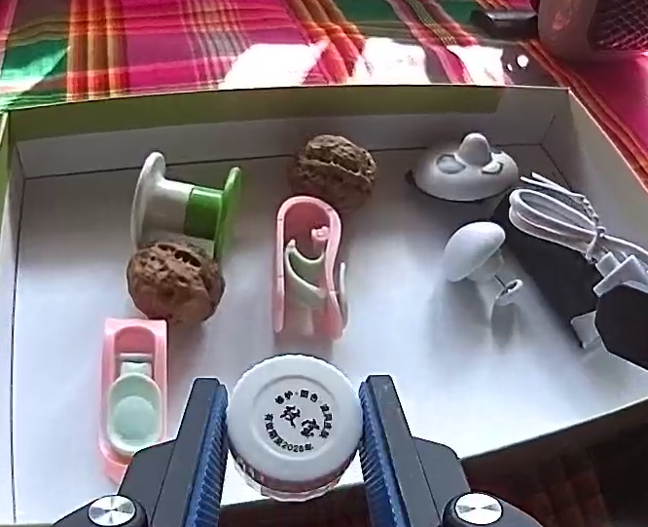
As seen in the photo, which lies farther from the camera: pixel (309, 338) or pixel (546, 45)?
That's pixel (546, 45).
Which one's nearer, pixel (515, 308) or pixel (393, 62)?
That's pixel (515, 308).
How far from pixel (309, 338) is pixel (599, 426) (centimeters)? Round it.
They're about 9 centimetres apart.
